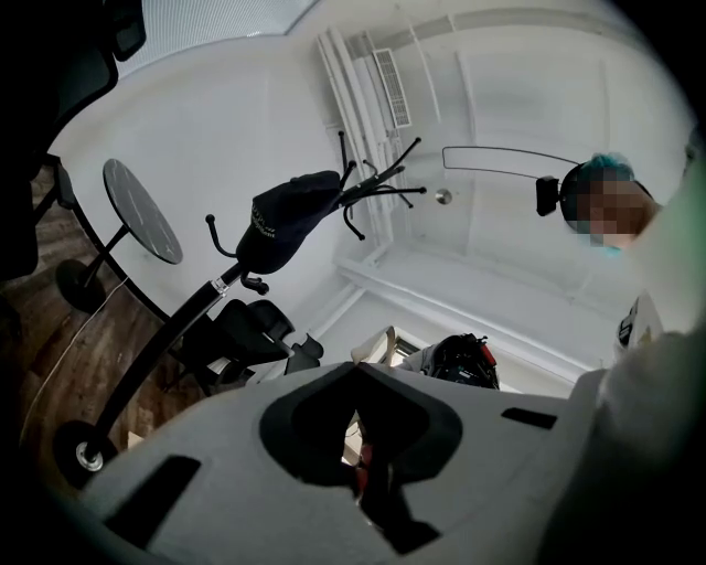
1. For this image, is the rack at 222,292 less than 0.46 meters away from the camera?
Yes.
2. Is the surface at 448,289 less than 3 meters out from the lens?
Yes.
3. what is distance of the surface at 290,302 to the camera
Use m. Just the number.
2.09
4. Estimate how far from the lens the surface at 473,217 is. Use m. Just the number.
1.80
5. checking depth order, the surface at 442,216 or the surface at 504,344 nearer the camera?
surface at 504,344
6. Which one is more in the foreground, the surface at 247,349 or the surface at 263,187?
surface at 247,349
